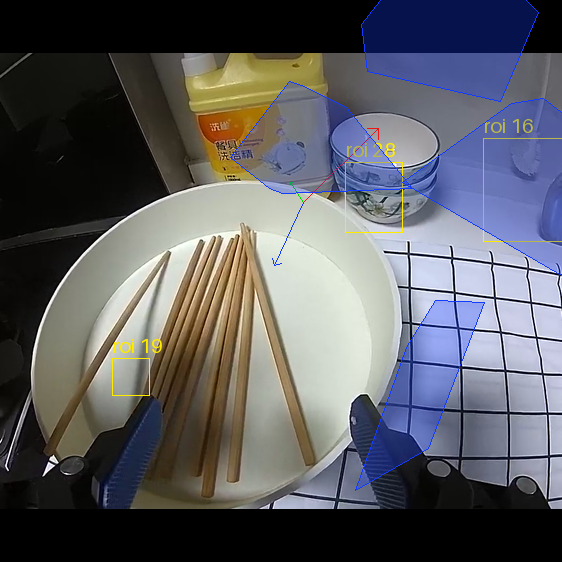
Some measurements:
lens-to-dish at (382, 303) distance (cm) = 22.2
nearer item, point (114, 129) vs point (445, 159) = point (114, 129)
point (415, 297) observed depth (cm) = 29.4
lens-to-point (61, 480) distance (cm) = 5.6
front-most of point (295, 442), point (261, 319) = point (295, 442)
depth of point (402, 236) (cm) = 35.1
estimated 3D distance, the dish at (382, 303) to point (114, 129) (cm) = 34.6
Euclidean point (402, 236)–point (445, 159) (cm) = 14.5
